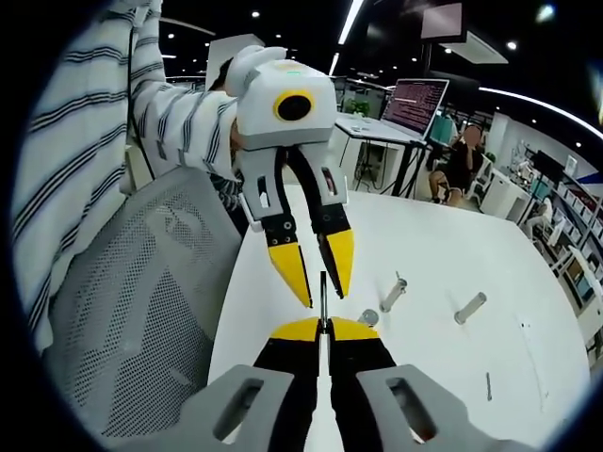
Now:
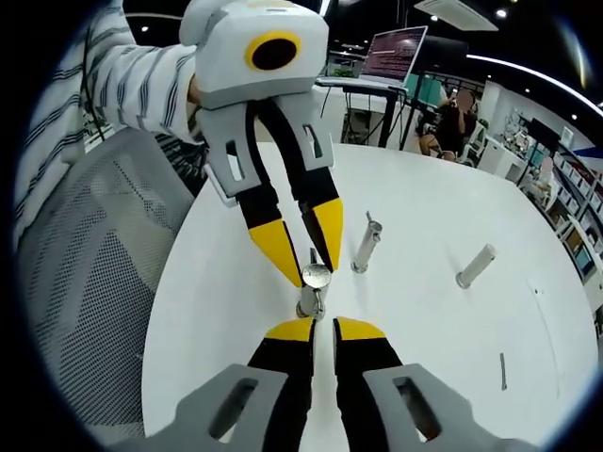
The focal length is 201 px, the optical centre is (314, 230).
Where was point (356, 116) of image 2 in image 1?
[370, 150]
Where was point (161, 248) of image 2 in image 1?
[213, 281]
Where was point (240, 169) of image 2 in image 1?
moved
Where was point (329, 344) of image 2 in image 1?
hidden
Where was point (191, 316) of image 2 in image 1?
[256, 344]
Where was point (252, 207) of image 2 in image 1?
moved
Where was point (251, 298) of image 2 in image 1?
hidden
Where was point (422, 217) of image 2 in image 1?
[431, 267]
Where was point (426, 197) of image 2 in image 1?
[435, 247]
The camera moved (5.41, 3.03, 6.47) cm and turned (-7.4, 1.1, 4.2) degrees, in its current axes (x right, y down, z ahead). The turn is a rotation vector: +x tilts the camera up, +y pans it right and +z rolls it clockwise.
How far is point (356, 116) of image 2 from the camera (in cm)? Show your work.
Match in image 1: (370, 150)
Lens distortion: too large to triangulate
Estimated depth ≈ 211.2 cm
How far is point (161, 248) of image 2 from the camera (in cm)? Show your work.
Match in image 1: (213, 281)
Lens distortion: too large to triangulate
Estimated depth ≈ 21.7 cm
